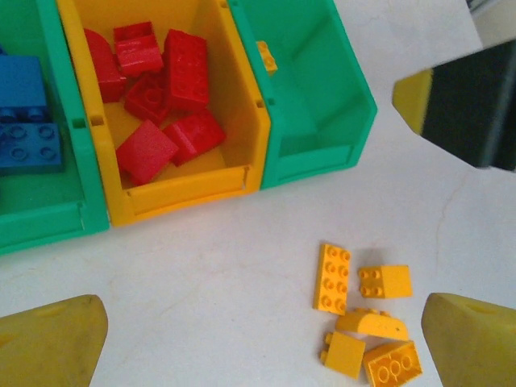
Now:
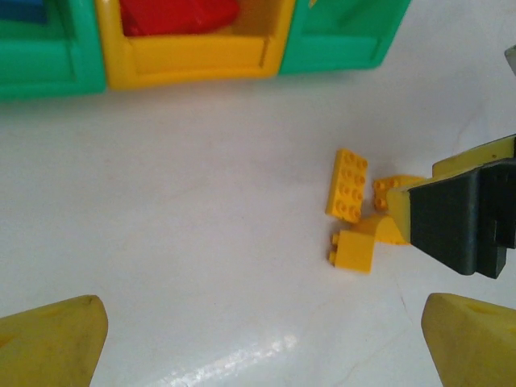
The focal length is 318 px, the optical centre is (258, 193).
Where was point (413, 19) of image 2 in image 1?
[389, 111]
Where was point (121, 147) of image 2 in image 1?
[122, 268]
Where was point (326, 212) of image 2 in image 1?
[313, 308]
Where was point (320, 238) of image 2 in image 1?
[308, 332]
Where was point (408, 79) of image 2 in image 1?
[388, 166]
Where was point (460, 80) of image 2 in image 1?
[441, 159]
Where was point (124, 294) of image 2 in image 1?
out of view
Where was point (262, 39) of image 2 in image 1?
[242, 168]
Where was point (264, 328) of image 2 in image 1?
out of view
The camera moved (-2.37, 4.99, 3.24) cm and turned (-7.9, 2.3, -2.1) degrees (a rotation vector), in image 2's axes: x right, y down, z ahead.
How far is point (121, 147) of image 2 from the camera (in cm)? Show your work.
In image 1: (122, 268)
Lens distortion: small
With the camera's turn undone = (122, 268) rotated by (7.9, -2.3, 2.1) degrees = (108, 219)
Parallax in y = 219 − 147 = 72 px
Pixels from centre = 219 − 193 = 26 px
Depth = (focal length × move down − pixels from centre × move ahead) ÷ parallax = (318 × 4.99 − 26 × 3.24) ÷ 72 = (1586.82 − 84.24) ÷ 72 = 1502.58 ÷ 72 = 20.9 cm
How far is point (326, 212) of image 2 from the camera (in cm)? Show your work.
In image 1: (313, 308)
Lens distortion: small
With the camera's turn undone = (313, 308) rotated by (7.9, -2.3, 2.1) degrees = (295, 262)
Parallax in y = 262 − 212 = 50 px
Pixels from centre = 262 − 193 = 69 px
Depth = (focal length × move down − pixels from centre × move ahead) ÷ parallax = (318 × 4.99 − 69 × 3.24) ÷ 50 = (1586.82 − 223.56) ÷ 50 = 1363.26 ÷ 50 = 27.3 cm
